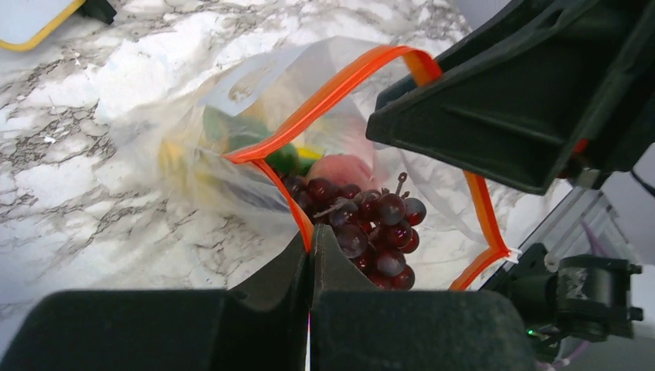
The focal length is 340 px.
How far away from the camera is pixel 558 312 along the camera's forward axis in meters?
0.376

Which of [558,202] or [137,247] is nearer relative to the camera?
[137,247]

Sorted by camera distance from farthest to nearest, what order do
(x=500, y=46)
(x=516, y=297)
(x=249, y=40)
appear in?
(x=516, y=297), (x=249, y=40), (x=500, y=46)

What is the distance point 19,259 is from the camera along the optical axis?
0.915ft

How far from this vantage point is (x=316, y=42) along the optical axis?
45.8cm

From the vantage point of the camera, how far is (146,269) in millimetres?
312

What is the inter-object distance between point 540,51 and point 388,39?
1.417ft

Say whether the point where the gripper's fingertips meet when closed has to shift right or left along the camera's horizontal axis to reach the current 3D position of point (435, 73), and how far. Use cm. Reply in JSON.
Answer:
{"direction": "right", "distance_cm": 5.2}

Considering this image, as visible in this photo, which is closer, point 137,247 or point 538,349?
point 137,247

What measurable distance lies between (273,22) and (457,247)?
39.2 cm

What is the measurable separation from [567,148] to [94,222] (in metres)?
0.359

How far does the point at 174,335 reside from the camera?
1.22 inches

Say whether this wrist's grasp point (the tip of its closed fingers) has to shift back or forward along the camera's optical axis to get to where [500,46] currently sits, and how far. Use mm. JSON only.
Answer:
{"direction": "back", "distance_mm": 24}

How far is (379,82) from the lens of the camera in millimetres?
480

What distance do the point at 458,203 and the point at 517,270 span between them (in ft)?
0.433

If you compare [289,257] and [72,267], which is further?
[72,267]

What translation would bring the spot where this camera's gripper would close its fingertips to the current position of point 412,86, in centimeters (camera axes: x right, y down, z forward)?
(4.8, -7.0, 1.6)

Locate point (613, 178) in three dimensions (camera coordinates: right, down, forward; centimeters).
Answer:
(51.2, -1.9, 59.9)

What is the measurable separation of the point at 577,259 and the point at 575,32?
0.363 m

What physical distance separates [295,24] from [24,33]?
287 mm

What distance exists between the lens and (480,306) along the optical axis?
0.108 feet

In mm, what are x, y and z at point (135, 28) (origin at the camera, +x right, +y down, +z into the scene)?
(-216, -179, 366)

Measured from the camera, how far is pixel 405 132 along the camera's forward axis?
0.152 m

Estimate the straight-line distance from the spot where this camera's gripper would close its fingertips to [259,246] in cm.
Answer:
22.4

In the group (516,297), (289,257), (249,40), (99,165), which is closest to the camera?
(289,257)

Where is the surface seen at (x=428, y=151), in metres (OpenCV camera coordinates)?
(0.045, -0.018, 0.152)

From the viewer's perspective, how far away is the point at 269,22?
1.432 ft
